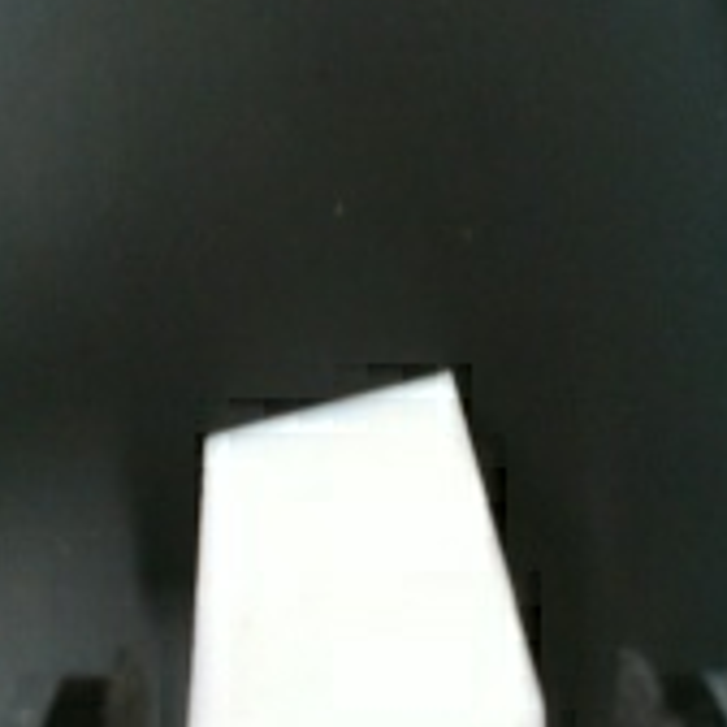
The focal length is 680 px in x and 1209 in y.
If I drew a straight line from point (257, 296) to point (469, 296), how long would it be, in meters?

0.030 m

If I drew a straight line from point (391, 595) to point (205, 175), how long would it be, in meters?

0.040 m

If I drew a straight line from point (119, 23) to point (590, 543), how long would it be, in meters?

0.080 m

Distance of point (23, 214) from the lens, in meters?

0.089 m

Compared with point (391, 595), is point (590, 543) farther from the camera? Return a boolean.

True

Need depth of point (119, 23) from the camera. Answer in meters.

0.087 m

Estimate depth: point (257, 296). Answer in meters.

0.094 m

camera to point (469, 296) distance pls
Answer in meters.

0.098 m

